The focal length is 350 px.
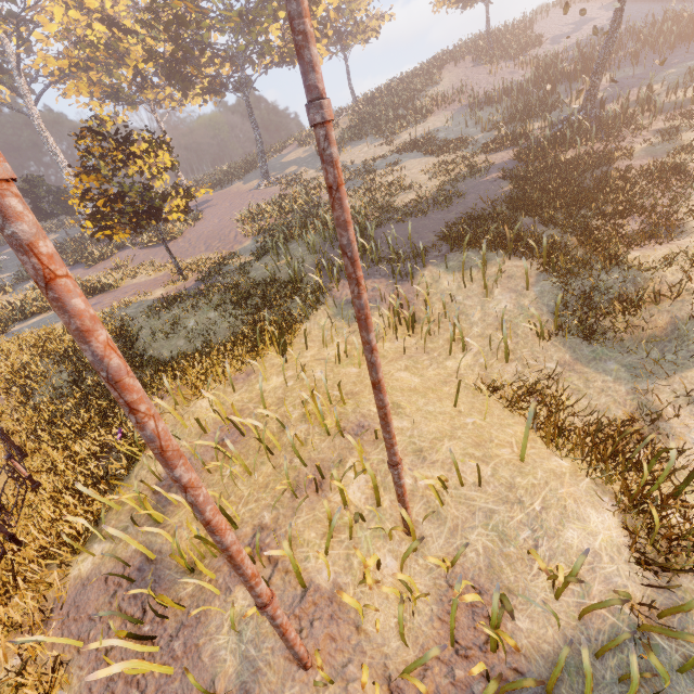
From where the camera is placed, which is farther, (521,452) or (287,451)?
(287,451)

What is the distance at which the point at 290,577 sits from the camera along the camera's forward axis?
16.1ft

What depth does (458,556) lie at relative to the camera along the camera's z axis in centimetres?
445

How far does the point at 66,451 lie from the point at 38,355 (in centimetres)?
639

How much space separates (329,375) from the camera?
9062mm

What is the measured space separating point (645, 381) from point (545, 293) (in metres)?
3.51

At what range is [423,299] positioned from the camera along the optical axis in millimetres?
10312

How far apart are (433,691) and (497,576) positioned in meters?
1.52

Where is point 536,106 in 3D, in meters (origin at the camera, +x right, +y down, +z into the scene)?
(11.03, -14.00, 20.22)

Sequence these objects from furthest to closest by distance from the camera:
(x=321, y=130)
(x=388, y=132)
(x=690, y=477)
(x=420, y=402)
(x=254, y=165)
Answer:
1. (x=254, y=165)
2. (x=388, y=132)
3. (x=420, y=402)
4. (x=690, y=477)
5. (x=321, y=130)

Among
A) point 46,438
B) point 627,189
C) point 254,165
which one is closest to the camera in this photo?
point 46,438

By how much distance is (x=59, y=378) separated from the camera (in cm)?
1206

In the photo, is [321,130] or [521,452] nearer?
[321,130]

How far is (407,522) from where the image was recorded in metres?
4.78

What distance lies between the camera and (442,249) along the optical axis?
12.4m

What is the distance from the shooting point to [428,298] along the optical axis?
11.2 m

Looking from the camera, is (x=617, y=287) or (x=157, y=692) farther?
(x=617, y=287)

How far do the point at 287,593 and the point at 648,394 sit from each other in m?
7.41

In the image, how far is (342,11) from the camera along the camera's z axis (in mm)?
32969

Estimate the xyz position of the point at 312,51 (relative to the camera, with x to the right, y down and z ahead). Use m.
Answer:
(-0.24, -2.11, 2.48)

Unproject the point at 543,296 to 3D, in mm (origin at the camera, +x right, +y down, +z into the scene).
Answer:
(5468, -1401, 9641)

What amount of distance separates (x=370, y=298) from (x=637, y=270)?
7.14 meters

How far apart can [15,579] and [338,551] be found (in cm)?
626
